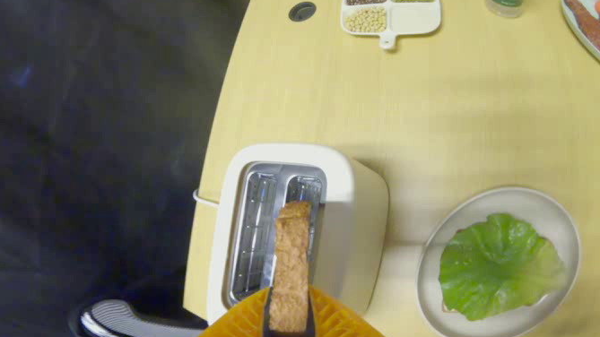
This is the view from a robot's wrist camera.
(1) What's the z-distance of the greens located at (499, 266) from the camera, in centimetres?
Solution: 25.5
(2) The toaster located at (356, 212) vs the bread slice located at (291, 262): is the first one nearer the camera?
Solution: no
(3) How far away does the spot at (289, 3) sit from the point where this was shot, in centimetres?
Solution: 50.7
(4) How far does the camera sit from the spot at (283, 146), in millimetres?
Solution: 240
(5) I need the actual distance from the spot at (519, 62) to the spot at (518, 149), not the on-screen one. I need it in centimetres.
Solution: 14.6
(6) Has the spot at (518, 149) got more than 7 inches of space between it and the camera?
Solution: yes
